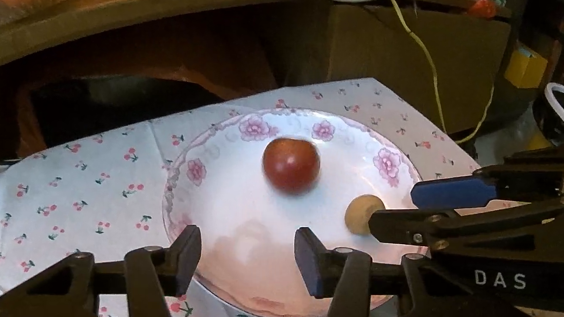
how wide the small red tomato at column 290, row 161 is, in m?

~0.040 m

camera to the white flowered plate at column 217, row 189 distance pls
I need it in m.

~0.241 m

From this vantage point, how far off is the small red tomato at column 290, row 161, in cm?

~21.9 cm

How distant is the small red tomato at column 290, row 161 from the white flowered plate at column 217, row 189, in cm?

~6.0 cm

